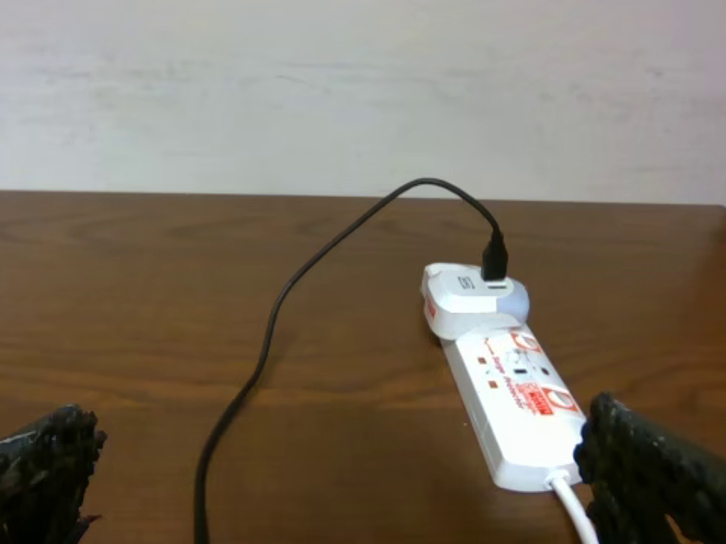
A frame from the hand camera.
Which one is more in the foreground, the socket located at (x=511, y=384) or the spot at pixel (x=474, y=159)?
the socket located at (x=511, y=384)
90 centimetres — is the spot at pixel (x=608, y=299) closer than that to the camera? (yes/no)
yes
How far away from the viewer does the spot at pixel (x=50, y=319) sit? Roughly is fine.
approx. 37 centimetres
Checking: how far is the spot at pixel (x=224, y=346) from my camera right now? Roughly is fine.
approx. 36 centimetres
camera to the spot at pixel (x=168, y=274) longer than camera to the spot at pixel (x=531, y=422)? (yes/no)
yes
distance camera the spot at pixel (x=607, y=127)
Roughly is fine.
approx. 61 centimetres
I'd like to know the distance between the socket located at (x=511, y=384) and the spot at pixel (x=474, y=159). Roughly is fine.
approx. 37 centimetres
